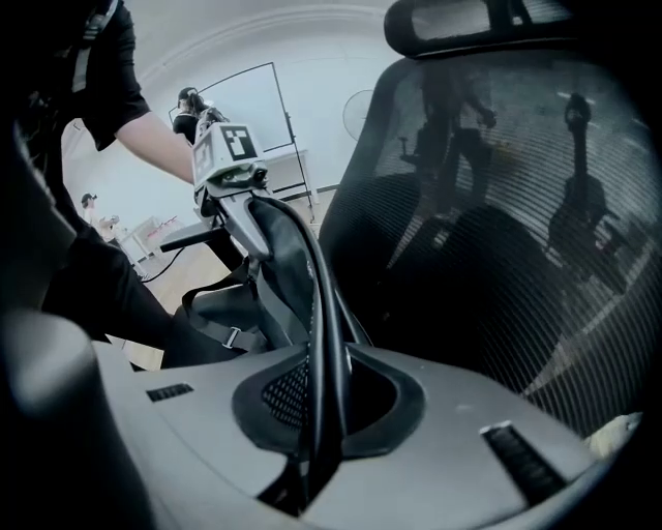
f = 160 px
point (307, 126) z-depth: 77 in
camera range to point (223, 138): 5 in
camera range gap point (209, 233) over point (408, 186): 5 in
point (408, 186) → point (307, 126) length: 106 in
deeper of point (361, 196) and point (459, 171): point (361, 196)
